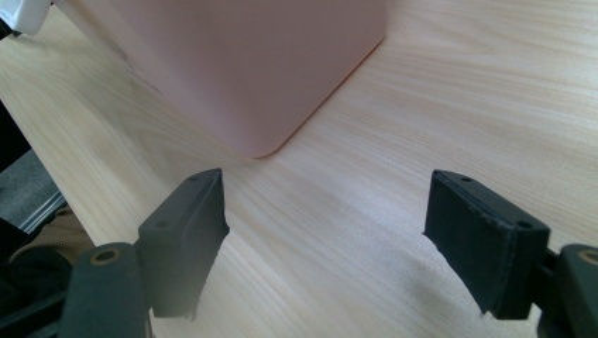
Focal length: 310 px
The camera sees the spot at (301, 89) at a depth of 7 inches.
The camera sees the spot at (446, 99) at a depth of 7 inches.
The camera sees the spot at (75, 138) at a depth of 10 inches.
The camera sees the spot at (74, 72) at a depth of 13 inches.
